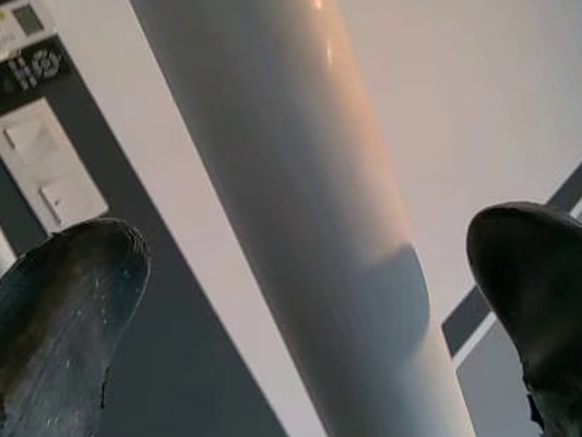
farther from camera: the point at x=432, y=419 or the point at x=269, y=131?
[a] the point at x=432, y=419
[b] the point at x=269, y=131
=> [a]
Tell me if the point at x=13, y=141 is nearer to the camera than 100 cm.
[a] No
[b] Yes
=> [b]
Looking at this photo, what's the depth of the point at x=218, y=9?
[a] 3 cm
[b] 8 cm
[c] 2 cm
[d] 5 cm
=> [b]
